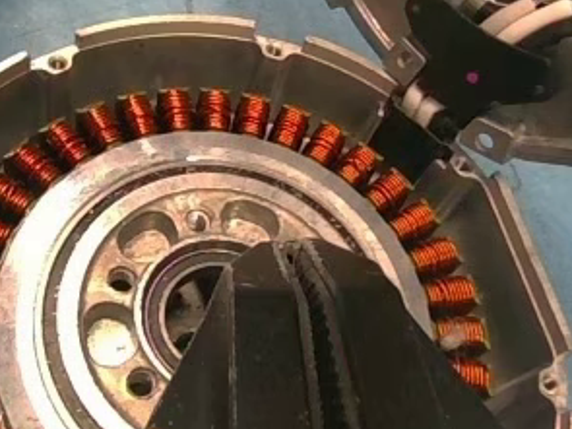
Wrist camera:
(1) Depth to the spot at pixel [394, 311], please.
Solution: 81 mm.
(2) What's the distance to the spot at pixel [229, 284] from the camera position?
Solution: 86 mm.
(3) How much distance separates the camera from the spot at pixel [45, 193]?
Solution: 110 mm.
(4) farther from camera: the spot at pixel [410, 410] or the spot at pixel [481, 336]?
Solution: The spot at pixel [481, 336].
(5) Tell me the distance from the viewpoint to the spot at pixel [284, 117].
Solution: 125 mm.
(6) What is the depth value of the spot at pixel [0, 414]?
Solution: 95 mm.
